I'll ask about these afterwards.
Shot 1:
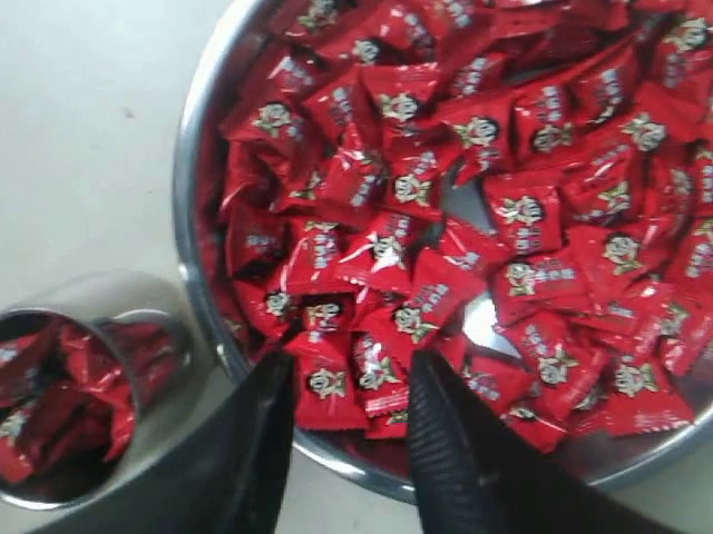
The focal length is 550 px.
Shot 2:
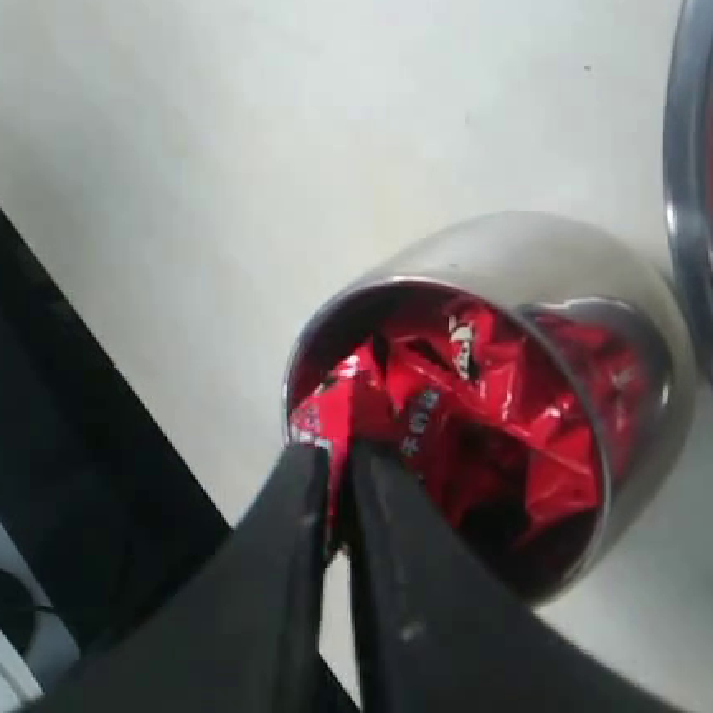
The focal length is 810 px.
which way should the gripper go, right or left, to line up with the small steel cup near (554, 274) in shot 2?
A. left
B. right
B
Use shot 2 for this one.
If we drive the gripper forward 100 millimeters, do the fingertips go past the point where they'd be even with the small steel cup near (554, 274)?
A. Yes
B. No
A
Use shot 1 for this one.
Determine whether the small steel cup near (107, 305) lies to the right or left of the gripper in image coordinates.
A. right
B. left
B
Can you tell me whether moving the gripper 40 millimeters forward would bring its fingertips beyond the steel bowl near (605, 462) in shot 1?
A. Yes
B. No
B
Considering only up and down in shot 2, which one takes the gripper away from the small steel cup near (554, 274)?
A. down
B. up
A
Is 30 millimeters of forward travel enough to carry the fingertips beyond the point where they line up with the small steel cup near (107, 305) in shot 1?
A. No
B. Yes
A
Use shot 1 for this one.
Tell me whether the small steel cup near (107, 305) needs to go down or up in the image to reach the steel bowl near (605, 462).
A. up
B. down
B
